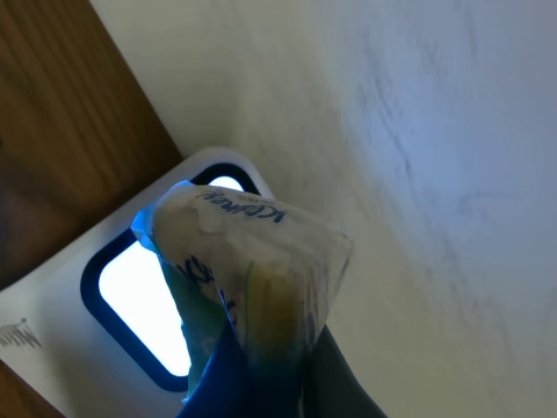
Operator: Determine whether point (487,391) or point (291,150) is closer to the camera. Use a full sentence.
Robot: Between point (487,391) and point (291,150), the lens is nearest to point (291,150).
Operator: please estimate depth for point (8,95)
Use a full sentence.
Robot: Measured from the camera, point (8,95) is 18.2 cm away.
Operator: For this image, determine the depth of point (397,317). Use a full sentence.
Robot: The estimated depth of point (397,317) from the camera is 27.0 cm.
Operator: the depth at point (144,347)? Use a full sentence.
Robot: Along the camera's viewing axis, point (144,347) is 14.5 cm out.
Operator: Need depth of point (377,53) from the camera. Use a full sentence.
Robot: The z-distance from the camera to point (377,53) is 18.4 cm.
